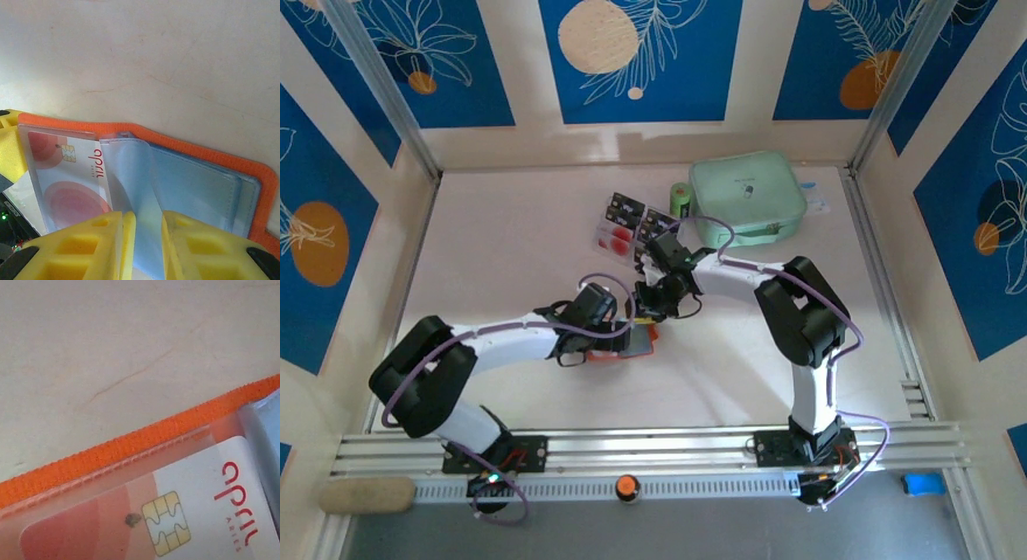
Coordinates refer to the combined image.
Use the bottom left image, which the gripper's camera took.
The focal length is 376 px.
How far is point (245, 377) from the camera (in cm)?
10.2
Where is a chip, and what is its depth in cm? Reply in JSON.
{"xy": [167, 524], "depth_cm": 9.2}
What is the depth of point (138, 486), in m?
0.092
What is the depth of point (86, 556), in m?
0.087
